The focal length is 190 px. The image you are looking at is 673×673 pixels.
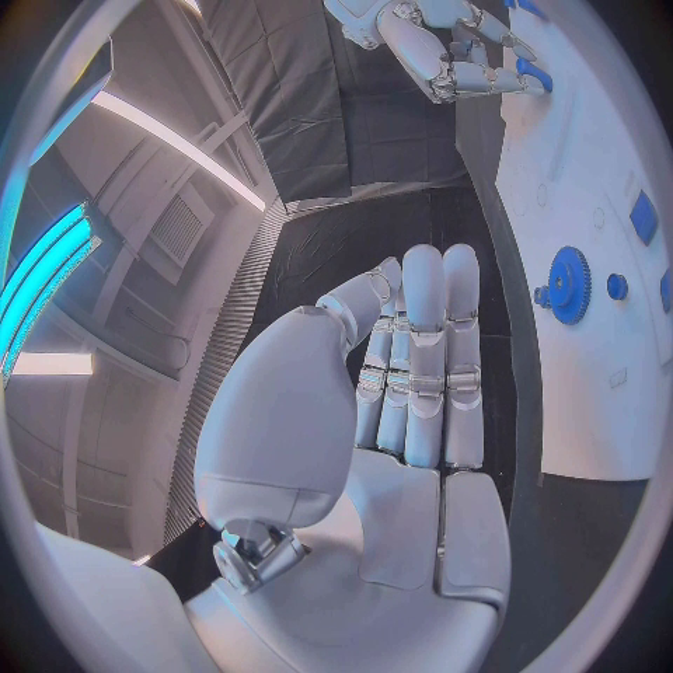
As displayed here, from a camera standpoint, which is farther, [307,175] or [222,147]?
[222,147]

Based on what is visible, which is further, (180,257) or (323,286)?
(180,257)

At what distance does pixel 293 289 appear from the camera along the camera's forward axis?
42.00 inches

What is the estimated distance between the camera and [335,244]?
1.078 m

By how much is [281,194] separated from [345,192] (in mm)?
524

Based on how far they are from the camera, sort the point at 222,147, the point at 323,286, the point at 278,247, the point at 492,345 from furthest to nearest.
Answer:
the point at 222,147 > the point at 278,247 > the point at 323,286 > the point at 492,345

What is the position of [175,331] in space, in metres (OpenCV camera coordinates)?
(-1.495, -0.049, 1.364)

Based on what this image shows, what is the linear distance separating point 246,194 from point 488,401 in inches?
84.63

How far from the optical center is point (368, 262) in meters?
0.928

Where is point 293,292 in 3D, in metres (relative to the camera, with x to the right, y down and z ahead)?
(-0.265, -0.210, 1.057)

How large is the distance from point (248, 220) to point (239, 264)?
0.556 metres

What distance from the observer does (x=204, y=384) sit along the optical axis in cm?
111.1

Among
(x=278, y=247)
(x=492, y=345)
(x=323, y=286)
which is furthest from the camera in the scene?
(x=278, y=247)

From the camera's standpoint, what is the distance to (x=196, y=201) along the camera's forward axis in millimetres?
1443

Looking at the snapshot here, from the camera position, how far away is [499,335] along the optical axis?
575 mm

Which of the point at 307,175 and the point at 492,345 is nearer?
the point at 492,345

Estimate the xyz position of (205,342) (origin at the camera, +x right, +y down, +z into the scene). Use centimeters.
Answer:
(-104.4, 2.8, 126.7)

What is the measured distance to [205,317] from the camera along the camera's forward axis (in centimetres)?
136.1

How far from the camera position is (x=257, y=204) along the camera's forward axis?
65.39 inches

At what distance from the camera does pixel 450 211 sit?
85.0cm

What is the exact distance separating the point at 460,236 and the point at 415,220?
25.2 centimetres

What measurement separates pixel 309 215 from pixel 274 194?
3.020ft

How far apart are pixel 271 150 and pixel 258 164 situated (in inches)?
68.21
